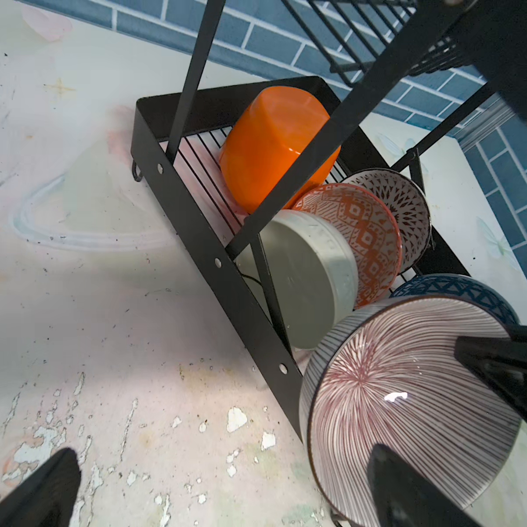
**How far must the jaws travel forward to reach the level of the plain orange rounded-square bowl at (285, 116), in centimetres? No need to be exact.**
approximately 23 centimetres

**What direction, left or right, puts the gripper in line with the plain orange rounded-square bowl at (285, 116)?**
right

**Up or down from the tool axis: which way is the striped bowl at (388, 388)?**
down

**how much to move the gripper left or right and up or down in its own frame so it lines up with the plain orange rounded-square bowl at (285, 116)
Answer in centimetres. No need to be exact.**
right: 6 centimetres / up: 10 centimetres

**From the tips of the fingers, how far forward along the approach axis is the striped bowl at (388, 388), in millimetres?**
approximately 64 millimetres

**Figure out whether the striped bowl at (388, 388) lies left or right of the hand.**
right

